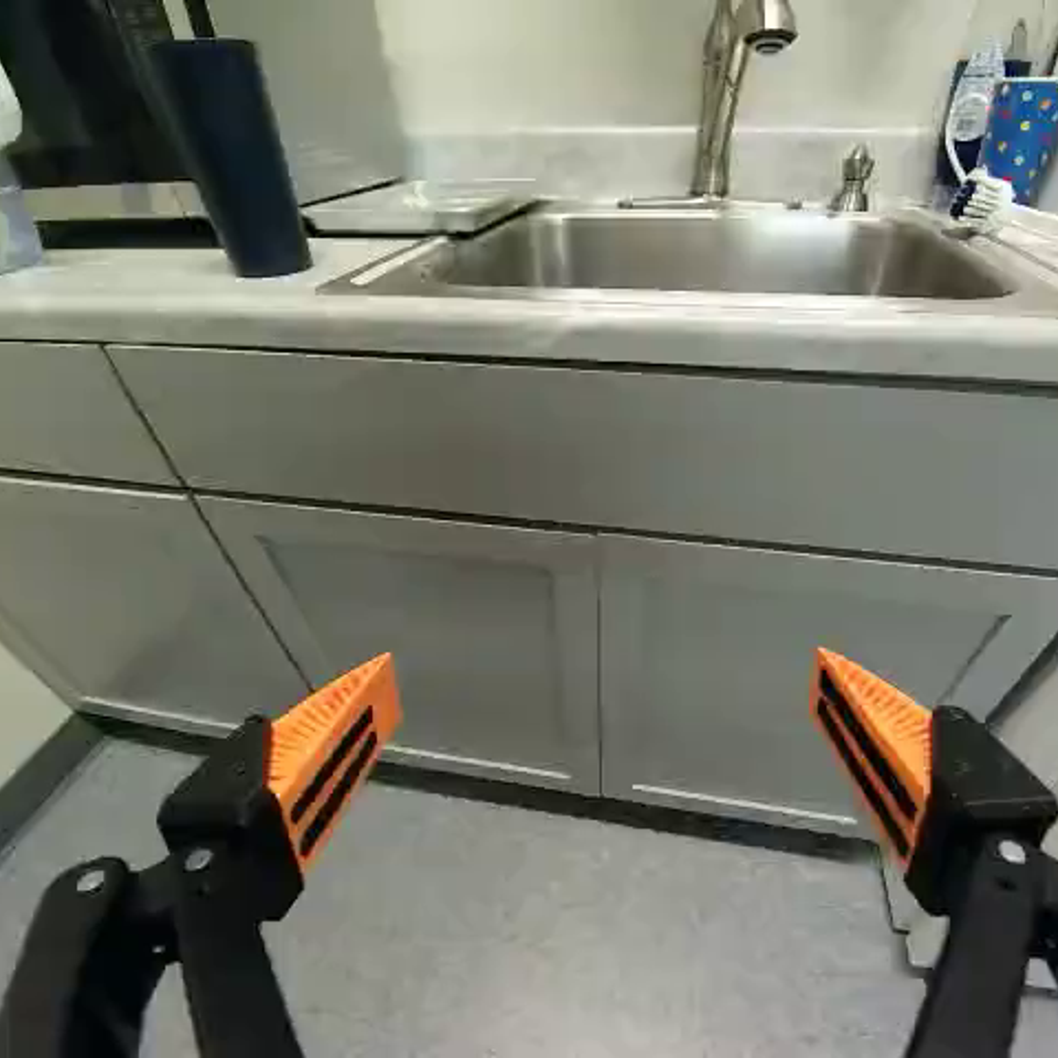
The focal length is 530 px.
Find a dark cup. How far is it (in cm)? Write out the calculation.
Pixel: (234, 155)
Opposite edges: (189, 168), (281, 144)
Apparent size = sqrt((281 - 189)**2 + (168 - 144)**2) = 95 px
Actual size ~ 7.6 cm
Distance = focal length * actual size / apparent size = 530 * 7.6 / 95 = 42.4 cm
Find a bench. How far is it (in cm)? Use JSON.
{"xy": [622, 331], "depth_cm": 38.8}
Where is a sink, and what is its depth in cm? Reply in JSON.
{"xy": [713, 258], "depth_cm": 75.3}
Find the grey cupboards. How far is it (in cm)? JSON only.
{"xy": [406, 640], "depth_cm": 69.0}
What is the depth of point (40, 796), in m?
0.968
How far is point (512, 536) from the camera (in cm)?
53.3
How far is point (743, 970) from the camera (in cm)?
75.7
